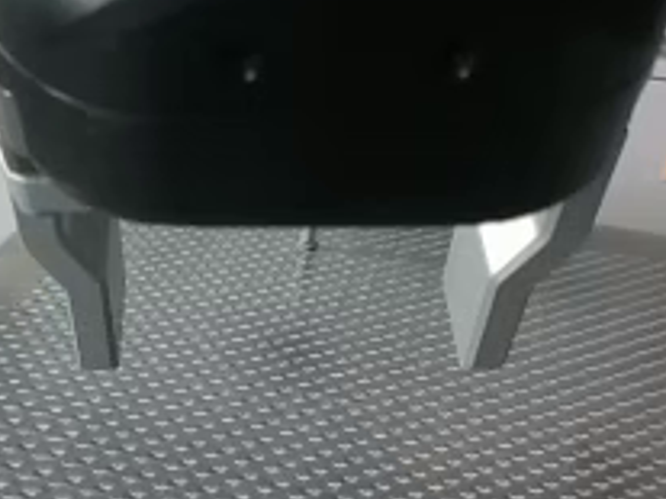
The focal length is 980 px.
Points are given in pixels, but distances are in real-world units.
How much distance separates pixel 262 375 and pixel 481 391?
0.516 feet

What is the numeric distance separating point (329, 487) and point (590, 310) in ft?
1.114

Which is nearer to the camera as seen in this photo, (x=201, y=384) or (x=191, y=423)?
(x=191, y=423)

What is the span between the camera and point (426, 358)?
744mm

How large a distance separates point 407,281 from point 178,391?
0.262 m

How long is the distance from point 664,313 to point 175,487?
0.468 m

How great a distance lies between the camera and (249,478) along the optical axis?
1.952 ft

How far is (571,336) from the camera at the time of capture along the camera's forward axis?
801 mm

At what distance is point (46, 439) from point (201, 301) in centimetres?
21.0

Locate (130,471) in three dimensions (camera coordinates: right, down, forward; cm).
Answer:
(-12.4, 13.7, 58.5)

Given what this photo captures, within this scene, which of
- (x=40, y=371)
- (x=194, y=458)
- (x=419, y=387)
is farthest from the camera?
(x=419, y=387)

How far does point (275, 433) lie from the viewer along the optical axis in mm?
638

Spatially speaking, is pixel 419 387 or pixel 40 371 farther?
pixel 419 387

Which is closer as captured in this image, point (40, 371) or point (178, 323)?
point (40, 371)

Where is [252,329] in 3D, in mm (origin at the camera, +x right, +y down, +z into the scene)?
(-61, 62, 749)

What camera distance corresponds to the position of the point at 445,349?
759mm

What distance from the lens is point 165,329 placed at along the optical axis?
733 millimetres

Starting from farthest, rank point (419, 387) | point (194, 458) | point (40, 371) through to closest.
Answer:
point (419, 387), point (40, 371), point (194, 458)

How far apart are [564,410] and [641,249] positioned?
0.305 meters

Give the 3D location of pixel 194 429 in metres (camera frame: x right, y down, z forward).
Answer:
(-0.090, 0.118, 0.629)

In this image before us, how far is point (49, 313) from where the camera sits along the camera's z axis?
2.397 feet

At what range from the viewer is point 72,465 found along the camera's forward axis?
581mm

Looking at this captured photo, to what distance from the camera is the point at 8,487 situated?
0.555 m
